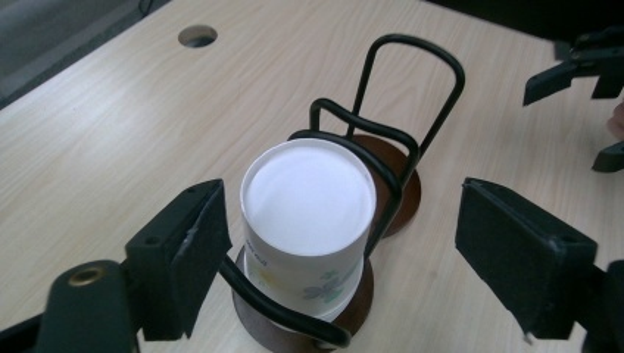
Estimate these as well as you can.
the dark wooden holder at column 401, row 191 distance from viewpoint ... 160 mm.
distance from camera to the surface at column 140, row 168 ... 299 mm.
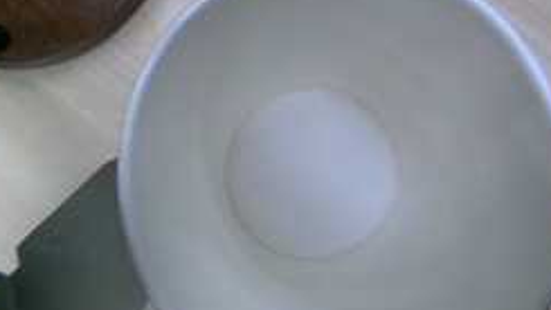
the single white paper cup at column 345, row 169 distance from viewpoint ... 140 mm.
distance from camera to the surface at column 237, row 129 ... 137 mm.
